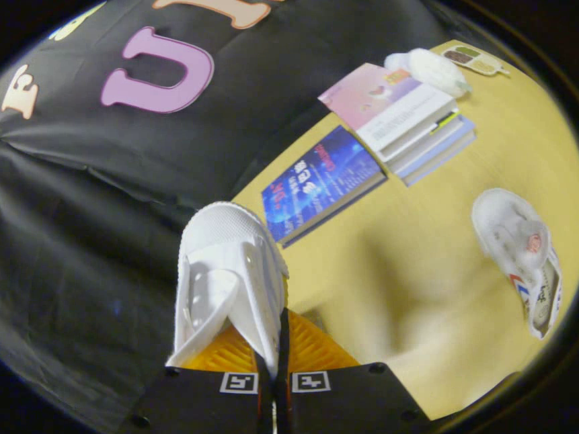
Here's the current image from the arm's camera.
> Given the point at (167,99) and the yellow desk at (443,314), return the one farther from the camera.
The point at (167,99).
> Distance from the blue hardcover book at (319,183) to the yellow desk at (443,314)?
Best guess: 316 mm.
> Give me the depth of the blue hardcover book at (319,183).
That's 395 mm.
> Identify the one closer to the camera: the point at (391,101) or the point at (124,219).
The point at (391,101) is closer to the camera.
